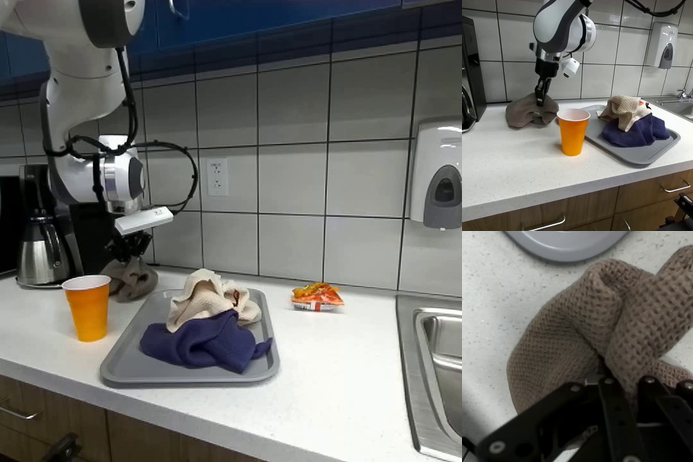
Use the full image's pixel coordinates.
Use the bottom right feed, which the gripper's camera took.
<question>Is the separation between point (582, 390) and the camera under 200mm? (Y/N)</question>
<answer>Y.</answer>
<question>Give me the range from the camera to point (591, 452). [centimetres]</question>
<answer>8.2cm.</answer>
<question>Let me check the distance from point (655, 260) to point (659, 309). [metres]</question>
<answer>0.103m.</answer>
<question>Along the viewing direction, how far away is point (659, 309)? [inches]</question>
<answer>4.6in.</answer>
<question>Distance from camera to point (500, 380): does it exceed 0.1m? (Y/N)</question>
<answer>Y.</answer>
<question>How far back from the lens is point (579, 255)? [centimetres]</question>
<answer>19.1cm.</answer>
